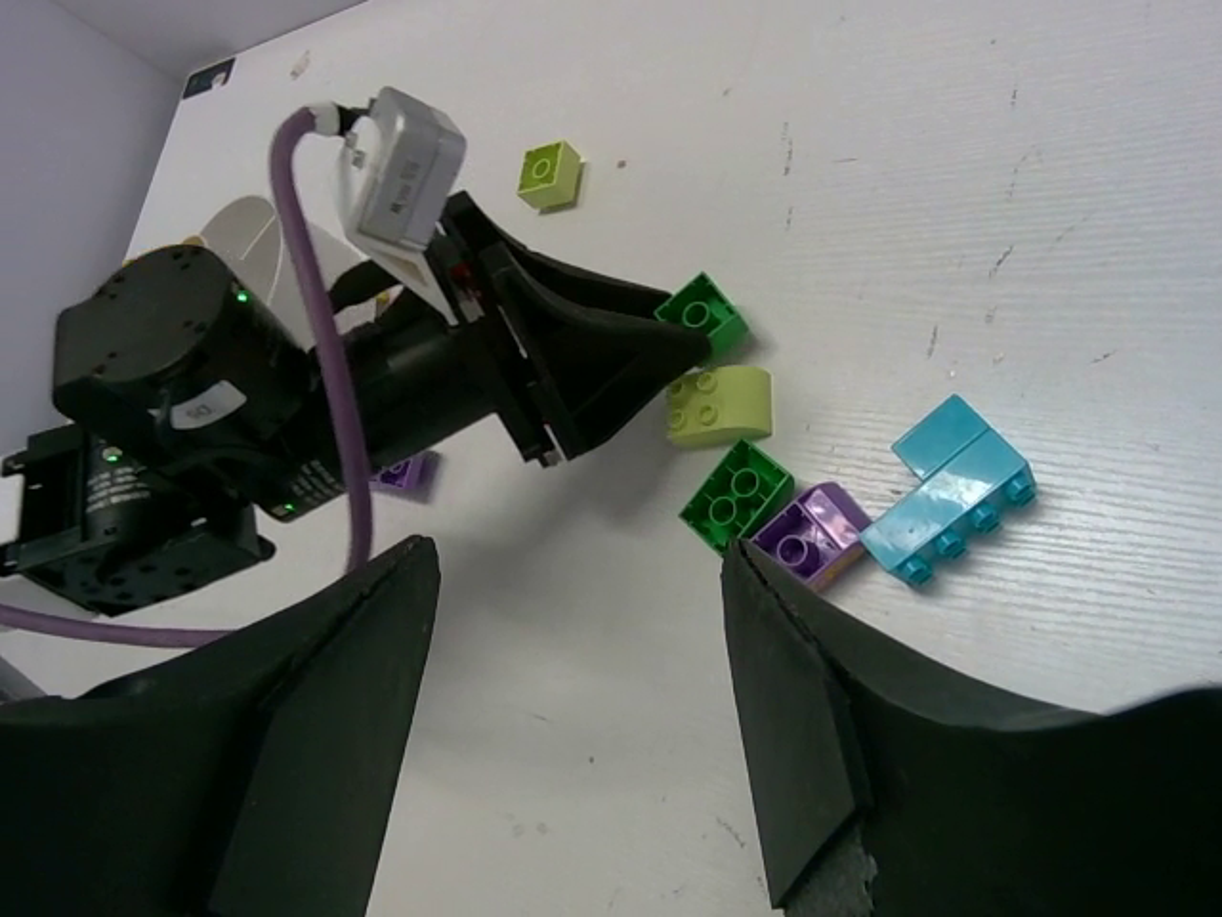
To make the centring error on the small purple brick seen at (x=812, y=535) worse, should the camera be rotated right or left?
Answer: left
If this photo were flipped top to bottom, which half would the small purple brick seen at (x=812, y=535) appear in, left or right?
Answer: right
